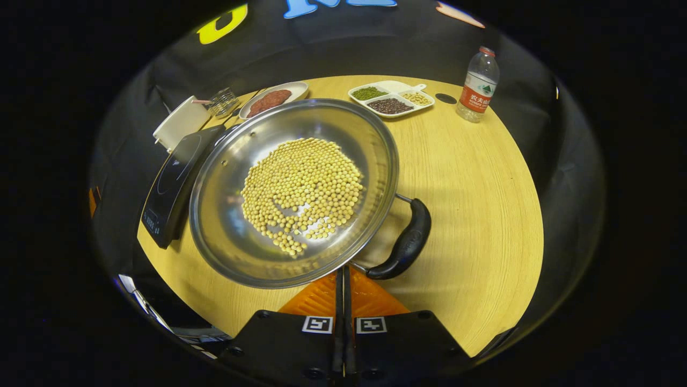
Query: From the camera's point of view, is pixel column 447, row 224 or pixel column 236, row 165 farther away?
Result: pixel column 236, row 165
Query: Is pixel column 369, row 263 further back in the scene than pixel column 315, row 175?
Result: no
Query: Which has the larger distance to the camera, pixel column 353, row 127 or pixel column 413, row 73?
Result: pixel column 413, row 73
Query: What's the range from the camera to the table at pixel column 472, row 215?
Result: 18.1 centimeters
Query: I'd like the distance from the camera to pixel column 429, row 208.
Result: 19.8 centimeters
